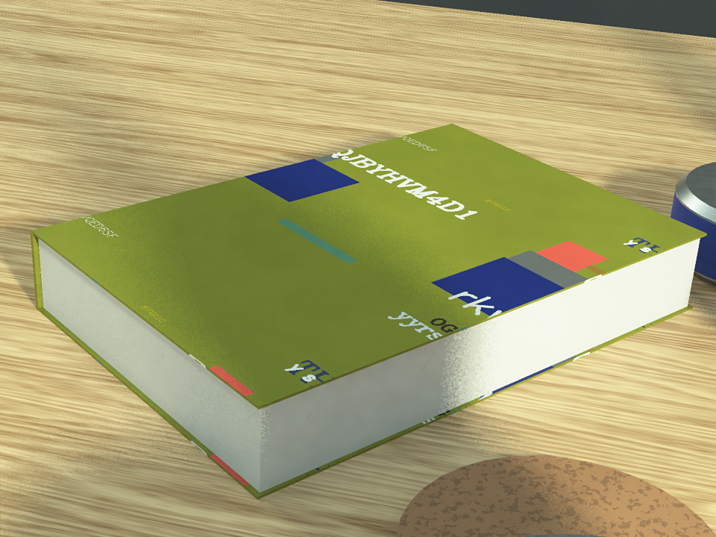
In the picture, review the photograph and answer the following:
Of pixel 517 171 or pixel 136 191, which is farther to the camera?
pixel 136 191

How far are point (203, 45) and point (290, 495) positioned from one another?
498 millimetres

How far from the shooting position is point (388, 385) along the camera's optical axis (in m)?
0.426

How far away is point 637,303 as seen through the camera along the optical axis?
0.507 m

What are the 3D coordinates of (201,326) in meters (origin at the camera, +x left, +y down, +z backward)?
(0.054, 0.020, -0.430)

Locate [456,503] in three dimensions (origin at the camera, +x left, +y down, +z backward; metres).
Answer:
(-0.031, 0.075, -0.399)

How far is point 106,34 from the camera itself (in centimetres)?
85.3

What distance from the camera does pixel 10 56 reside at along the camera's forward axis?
0.801 metres

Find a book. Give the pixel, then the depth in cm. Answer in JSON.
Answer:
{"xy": [356, 294], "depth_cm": 45.6}

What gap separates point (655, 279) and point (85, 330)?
22.8 cm

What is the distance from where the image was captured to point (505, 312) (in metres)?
0.450

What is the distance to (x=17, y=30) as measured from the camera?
85.3 centimetres

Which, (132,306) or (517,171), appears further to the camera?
(517,171)

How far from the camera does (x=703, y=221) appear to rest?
545 millimetres

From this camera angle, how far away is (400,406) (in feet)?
1.423

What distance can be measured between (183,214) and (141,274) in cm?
5.5

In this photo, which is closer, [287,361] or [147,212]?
[287,361]

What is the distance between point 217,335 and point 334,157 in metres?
0.172
